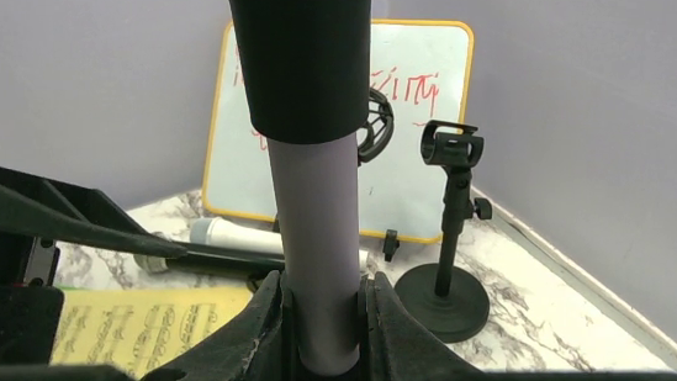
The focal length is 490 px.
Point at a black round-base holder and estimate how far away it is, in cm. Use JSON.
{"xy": [456, 316], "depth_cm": 53.5}
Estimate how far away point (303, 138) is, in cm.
9.1
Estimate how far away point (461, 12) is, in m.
0.65
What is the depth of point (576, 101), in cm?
53.9
